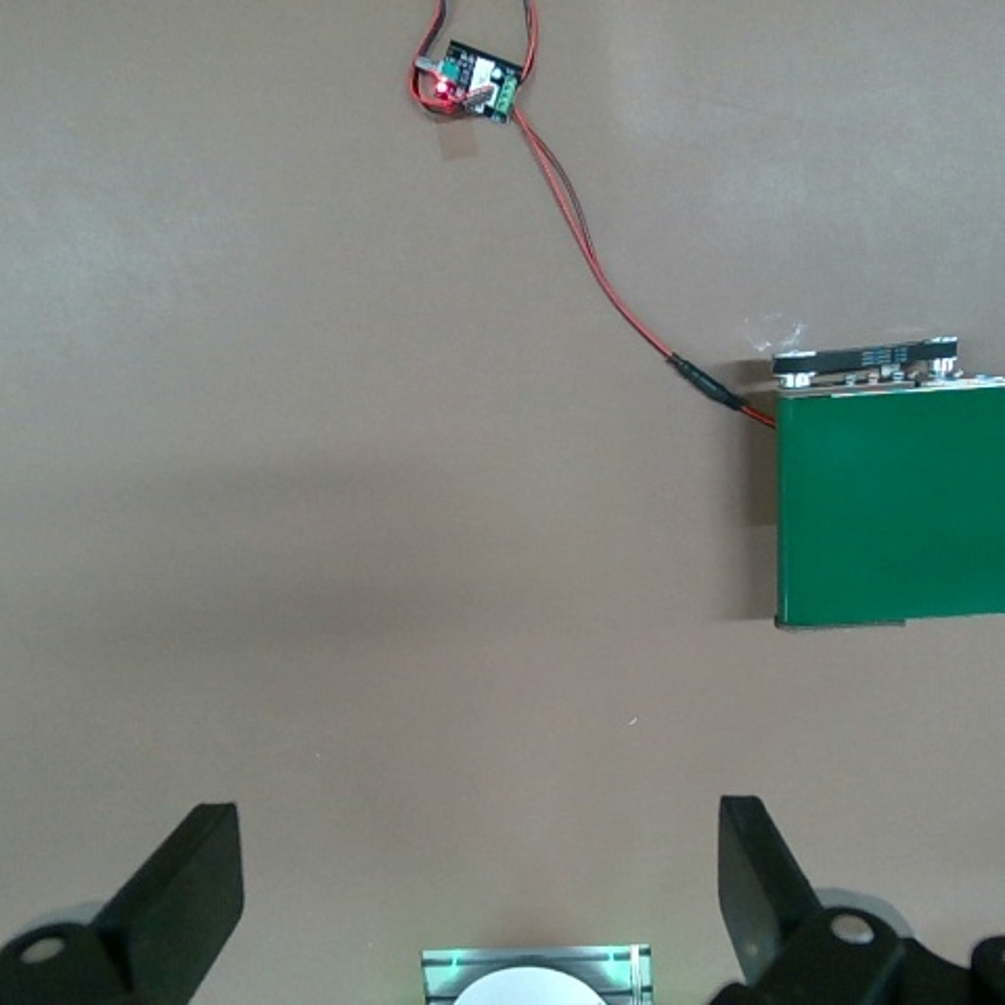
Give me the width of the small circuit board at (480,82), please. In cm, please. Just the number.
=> 4.8
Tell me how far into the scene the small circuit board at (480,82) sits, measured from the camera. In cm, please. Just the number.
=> 50.5
